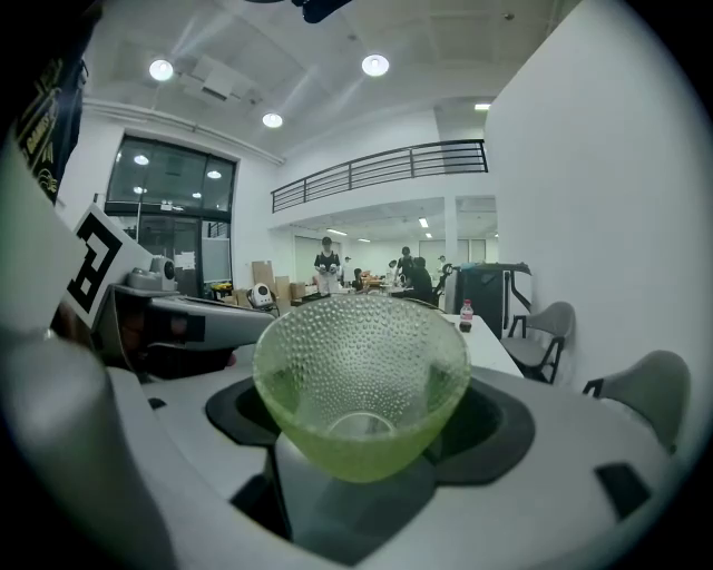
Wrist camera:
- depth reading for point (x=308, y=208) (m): 4.37
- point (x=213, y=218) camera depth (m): 3.89
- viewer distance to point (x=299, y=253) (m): 6.75
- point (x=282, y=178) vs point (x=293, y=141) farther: point (x=282, y=178)
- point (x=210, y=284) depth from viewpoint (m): 4.01
